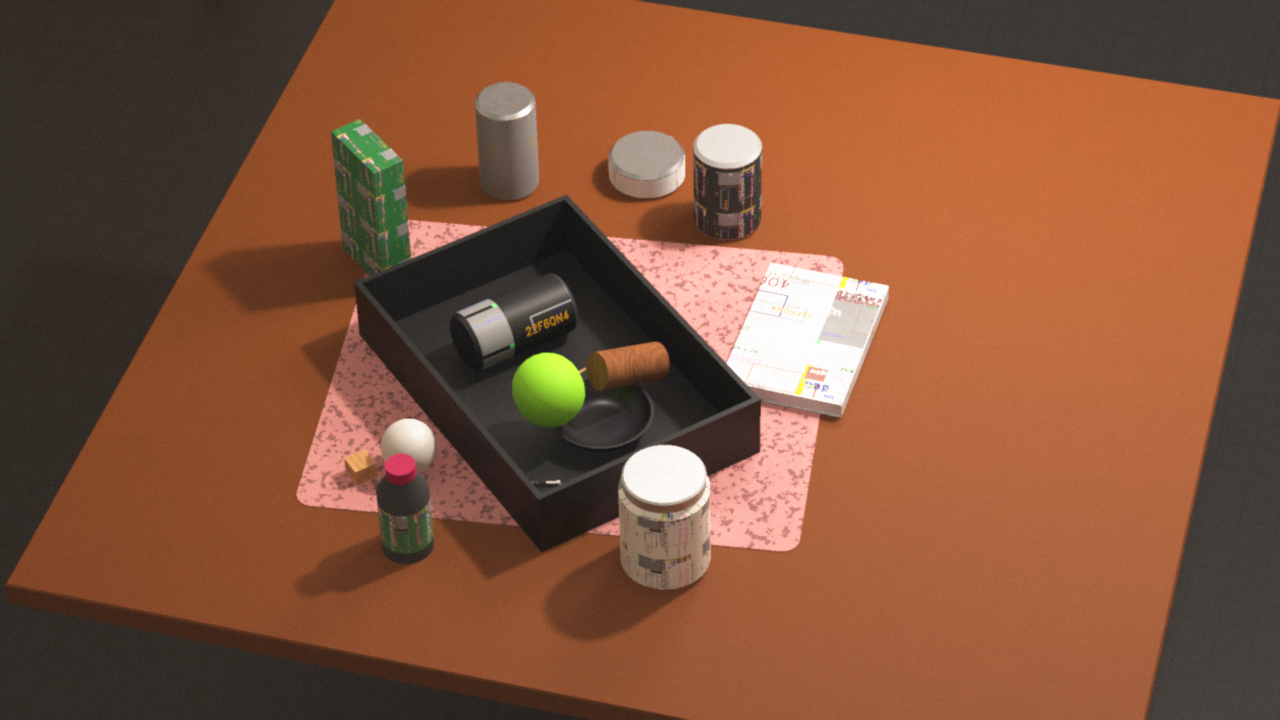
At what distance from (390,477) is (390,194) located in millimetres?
400

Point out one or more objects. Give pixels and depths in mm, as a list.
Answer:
- block (360,467): 3405 mm
- bottle (404,511): 3283 mm

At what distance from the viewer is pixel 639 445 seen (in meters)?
3.444

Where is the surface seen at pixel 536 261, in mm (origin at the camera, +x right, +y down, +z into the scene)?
(-112, -107, 3652)

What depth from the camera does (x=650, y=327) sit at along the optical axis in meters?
3.547

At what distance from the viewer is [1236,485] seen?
4.245 meters

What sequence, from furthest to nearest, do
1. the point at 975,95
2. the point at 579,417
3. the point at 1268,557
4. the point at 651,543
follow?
the point at 1268,557, the point at 975,95, the point at 579,417, the point at 651,543

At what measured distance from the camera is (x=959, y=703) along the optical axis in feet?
10.462

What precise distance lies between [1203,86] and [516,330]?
1667mm

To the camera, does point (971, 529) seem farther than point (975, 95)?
No

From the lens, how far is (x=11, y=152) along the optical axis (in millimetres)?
4771

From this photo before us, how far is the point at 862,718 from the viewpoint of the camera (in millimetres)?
3177

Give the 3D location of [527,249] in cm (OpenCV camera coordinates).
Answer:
(-12.1, -11.9, 363.3)

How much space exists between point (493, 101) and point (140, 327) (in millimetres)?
1000

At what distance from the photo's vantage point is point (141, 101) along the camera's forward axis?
15.912 ft

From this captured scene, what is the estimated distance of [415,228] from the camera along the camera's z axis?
12.148 ft

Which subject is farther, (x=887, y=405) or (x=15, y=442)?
(x=15, y=442)

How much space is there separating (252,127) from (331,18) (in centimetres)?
84.2
